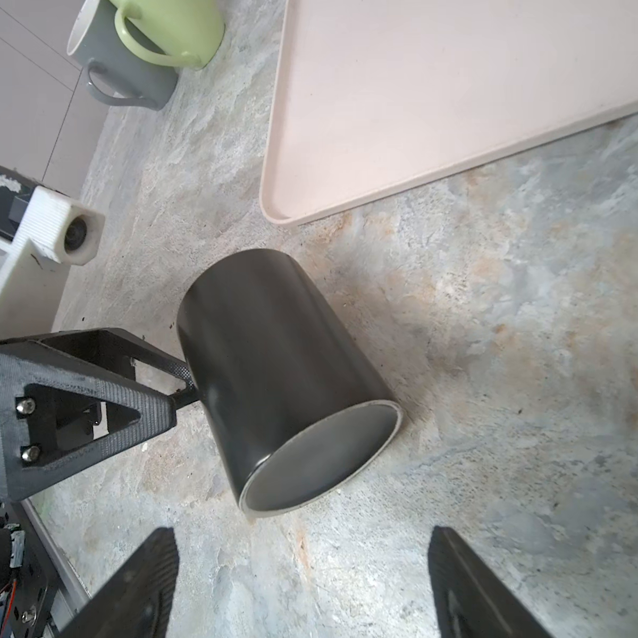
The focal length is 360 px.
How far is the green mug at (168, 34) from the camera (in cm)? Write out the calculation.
True size ≈ 11.7 cm
Edge pixels: (117, 34), (223, 34)
Size in the image = 223 - 117 = 106 px
Depth = focal length × true size / size in the image = 360 × 11.7 / 106 = 39.7 cm
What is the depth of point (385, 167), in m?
0.230
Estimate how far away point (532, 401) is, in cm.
15.3
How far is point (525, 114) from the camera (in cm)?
18.3
